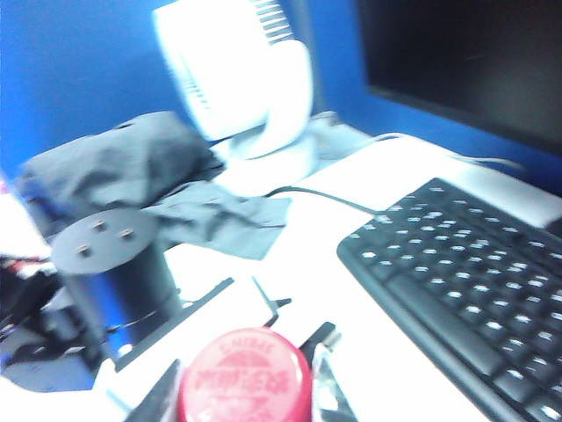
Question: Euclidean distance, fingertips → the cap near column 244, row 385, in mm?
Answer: 6

